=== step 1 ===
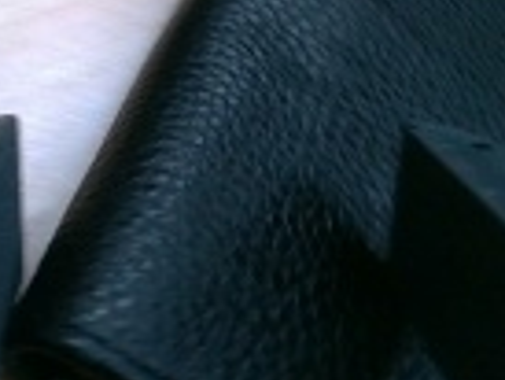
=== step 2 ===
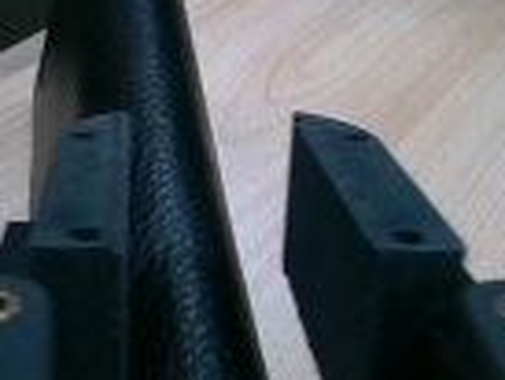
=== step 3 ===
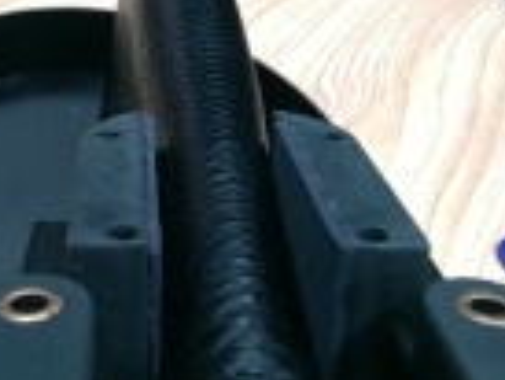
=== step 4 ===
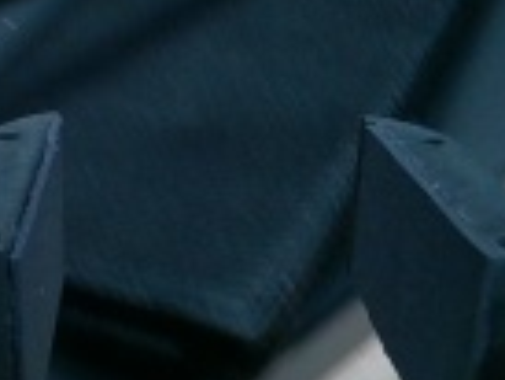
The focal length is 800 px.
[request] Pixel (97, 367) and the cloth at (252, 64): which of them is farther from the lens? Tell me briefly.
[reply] That's the cloth at (252, 64).
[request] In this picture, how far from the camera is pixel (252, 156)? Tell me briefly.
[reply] Maybe 6.8 inches.
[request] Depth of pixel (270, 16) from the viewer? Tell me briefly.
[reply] 8.0 inches or so.
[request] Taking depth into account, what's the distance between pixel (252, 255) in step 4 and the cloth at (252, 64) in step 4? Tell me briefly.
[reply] 2.2 inches
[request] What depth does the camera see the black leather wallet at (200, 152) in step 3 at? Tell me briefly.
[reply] Somewhere near 4.3 inches.
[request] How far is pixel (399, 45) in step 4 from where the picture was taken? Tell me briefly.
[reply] It's roughly 7.9 inches from the lens.
